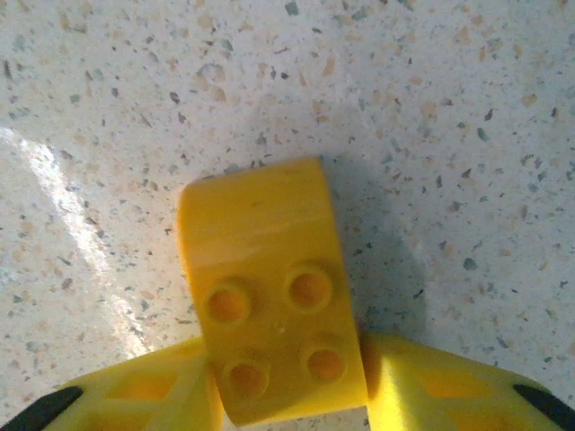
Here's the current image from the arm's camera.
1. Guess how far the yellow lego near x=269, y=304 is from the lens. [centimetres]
7.2 centimetres
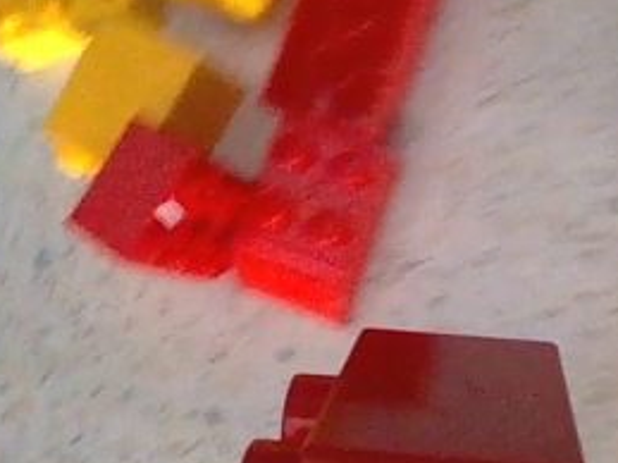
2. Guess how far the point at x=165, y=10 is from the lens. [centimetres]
28.1 centimetres
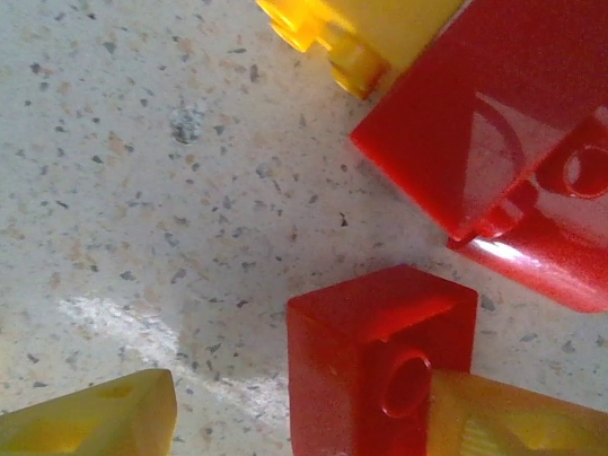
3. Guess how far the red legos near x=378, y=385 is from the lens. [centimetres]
7.6 centimetres
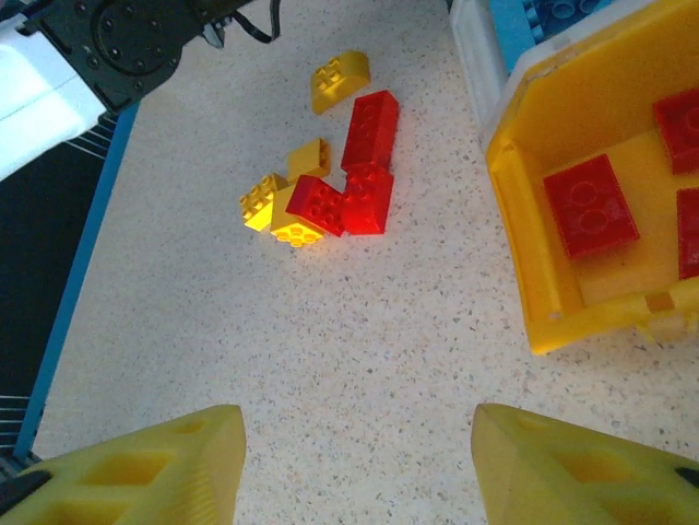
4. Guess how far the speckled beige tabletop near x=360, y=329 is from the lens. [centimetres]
31.1 centimetres
